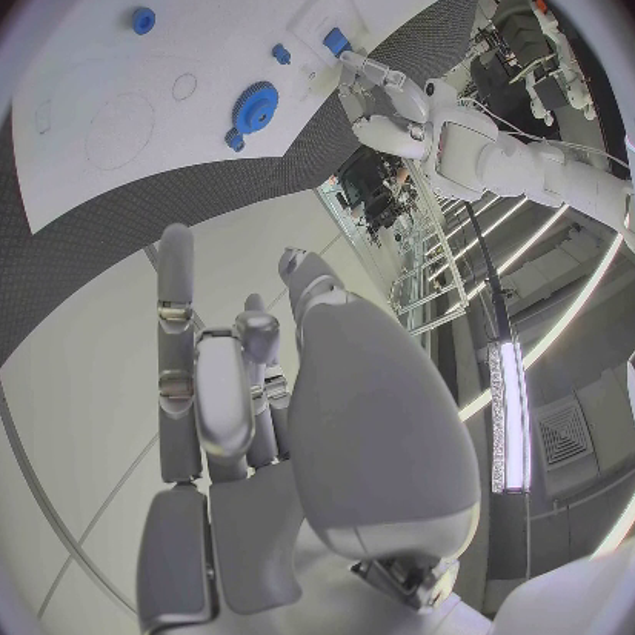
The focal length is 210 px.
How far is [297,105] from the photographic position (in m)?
0.255

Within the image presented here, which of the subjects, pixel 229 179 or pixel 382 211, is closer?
pixel 229 179

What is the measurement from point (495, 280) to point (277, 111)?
2.405 feet

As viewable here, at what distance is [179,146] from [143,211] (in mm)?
88

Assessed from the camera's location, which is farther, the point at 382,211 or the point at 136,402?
the point at 382,211

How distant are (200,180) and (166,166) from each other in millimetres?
76

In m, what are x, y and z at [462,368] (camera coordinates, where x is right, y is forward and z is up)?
(1.615, 1.944, -0.432)

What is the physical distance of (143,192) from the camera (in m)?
0.181

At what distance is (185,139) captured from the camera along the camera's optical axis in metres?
0.171

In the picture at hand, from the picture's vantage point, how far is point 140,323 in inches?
30.04

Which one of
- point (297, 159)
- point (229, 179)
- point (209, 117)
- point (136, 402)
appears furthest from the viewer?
point (136, 402)

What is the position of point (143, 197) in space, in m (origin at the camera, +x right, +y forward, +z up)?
(-0.211, 0.186, 0.122)

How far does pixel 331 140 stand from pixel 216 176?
1.014ft

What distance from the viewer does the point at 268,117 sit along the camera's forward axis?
0.214 meters

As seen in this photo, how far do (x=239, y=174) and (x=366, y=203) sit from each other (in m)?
1.518

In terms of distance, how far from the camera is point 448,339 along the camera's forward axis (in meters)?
2.278

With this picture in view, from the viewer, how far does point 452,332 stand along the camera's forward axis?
89.97 inches

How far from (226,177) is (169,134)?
6.03 inches

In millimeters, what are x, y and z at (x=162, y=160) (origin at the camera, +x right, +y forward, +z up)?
(-171, 169, 143)

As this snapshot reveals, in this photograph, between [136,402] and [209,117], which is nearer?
[209,117]

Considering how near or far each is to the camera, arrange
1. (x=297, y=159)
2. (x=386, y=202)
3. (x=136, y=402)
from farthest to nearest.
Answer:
(x=386, y=202), (x=136, y=402), (x=297, y=159)

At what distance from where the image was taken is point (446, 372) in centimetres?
203.5

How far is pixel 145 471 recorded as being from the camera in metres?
0.689
